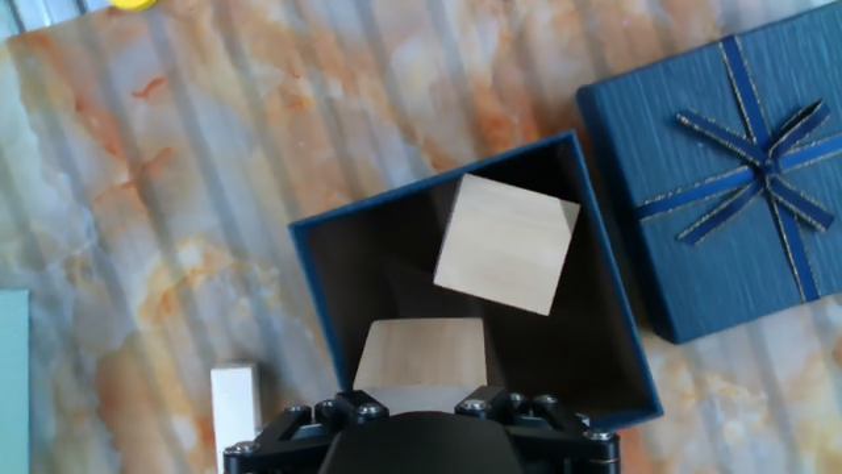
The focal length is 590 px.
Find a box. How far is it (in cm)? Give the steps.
Position in the image: (761, 265)
Endpoints: (707, 46), (792, 305)
Apparent size = √((792 - 707)² + (305 - 46)²) = 273 px
True size ≈ 14.7 cm
Distance = focal length × true size / apparent size = 590 × 14.7 / 273 = 31.8 cm
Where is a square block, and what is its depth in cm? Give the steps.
Position in the image: (509, 228)
Endpoints: (447, 227), (563, 260)
Apparent size = √((563 - 447)² + (260 - 227)²) = 121 px
True size ≈ 5.8 cm
Distance = focal length × true size / apparent size = 590 × 5.8 / 121 = 28.3 cm
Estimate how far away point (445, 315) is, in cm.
35.8
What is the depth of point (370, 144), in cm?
35.5
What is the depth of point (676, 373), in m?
0.363
